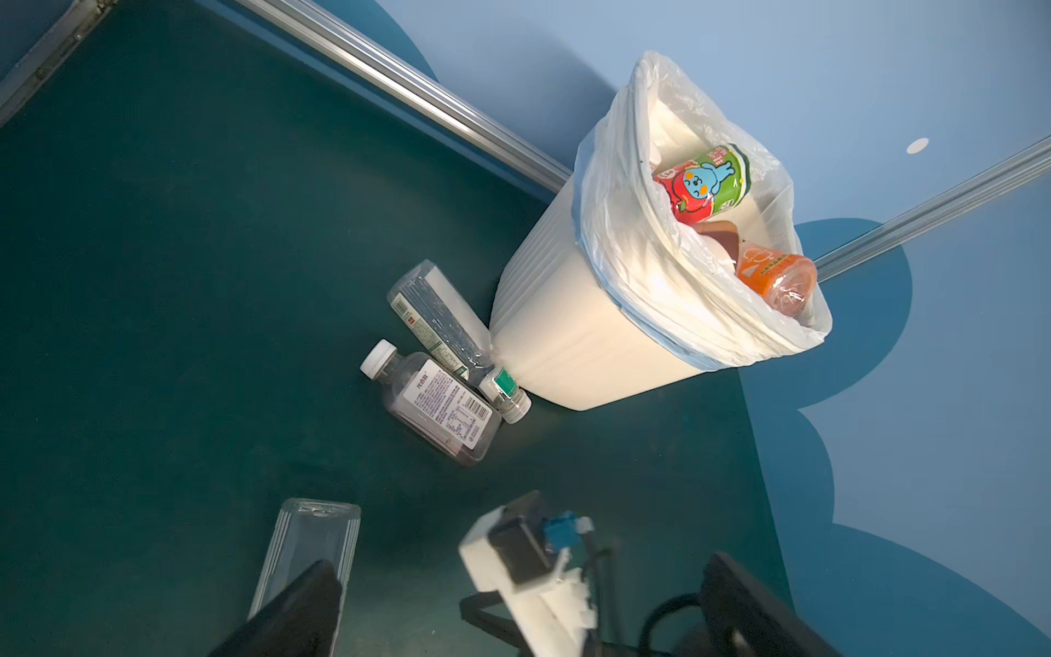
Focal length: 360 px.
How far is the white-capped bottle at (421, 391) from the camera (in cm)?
37.0
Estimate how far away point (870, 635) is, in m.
0.611
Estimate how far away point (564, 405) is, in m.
0.530
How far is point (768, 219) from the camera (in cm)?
40.7
